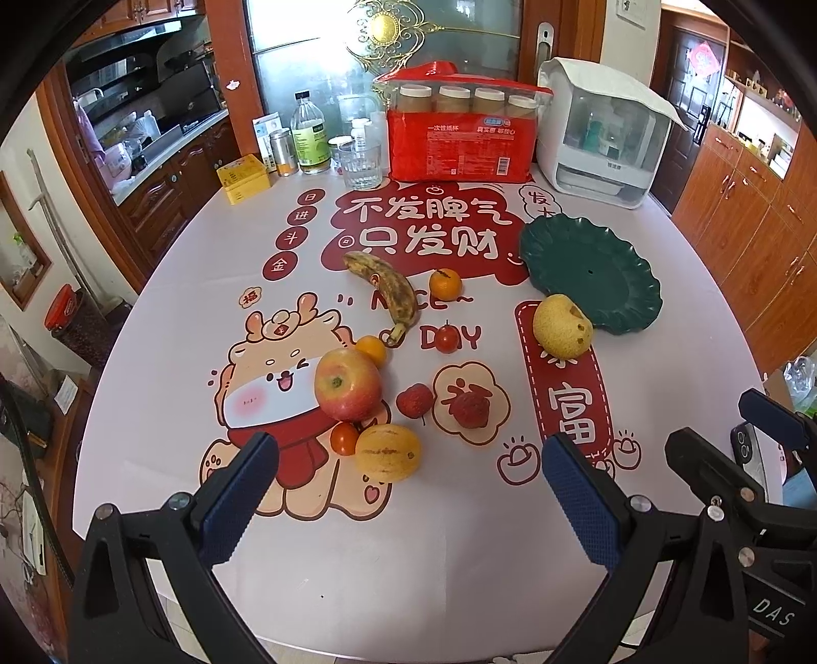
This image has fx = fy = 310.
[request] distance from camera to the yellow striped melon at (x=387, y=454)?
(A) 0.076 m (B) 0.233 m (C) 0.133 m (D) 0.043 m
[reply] (B)
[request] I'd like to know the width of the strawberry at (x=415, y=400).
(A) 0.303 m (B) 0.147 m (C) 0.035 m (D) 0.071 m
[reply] (C)
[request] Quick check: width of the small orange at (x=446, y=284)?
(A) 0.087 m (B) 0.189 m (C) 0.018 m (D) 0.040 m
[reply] (D)
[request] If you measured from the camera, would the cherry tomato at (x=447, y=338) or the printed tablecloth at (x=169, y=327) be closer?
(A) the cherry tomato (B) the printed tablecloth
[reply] (A)
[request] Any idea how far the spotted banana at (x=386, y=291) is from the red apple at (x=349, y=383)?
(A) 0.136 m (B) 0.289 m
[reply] (A)
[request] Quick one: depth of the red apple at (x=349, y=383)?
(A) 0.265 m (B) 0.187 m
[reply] (A)
